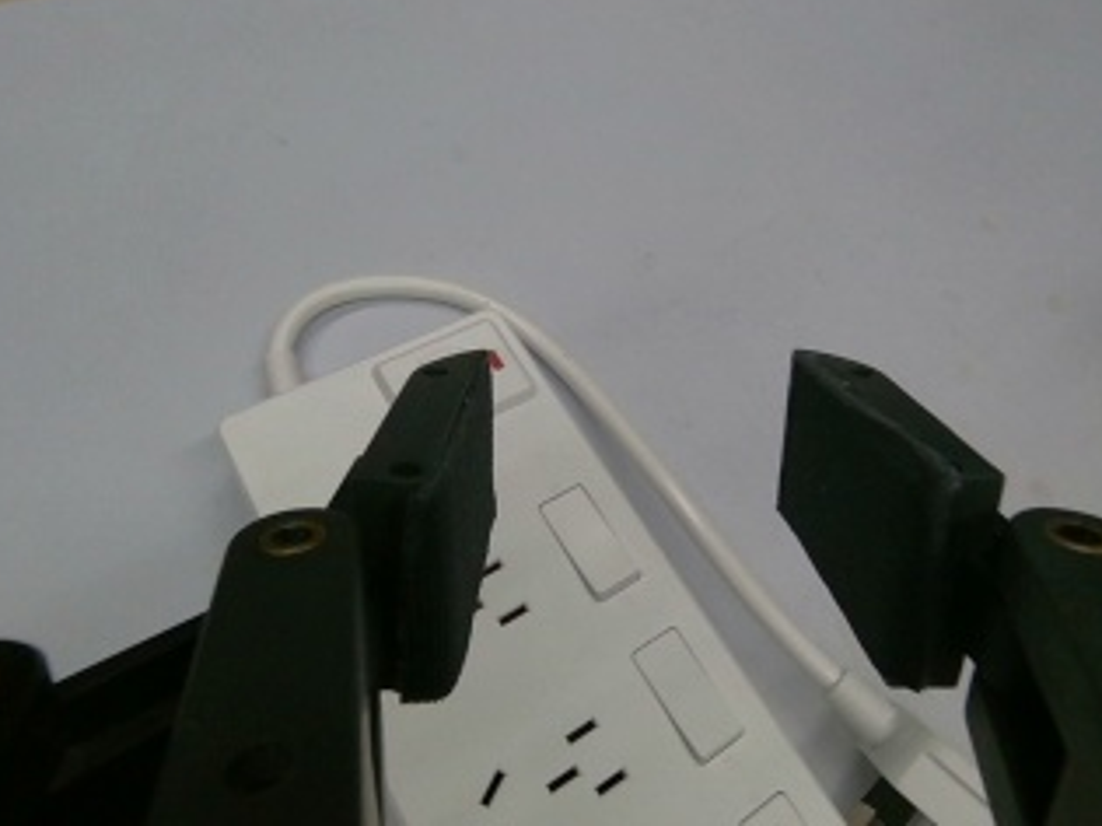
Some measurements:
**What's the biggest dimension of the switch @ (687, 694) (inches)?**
1.1

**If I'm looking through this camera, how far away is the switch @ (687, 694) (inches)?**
7.1

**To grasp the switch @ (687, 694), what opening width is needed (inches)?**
0.5

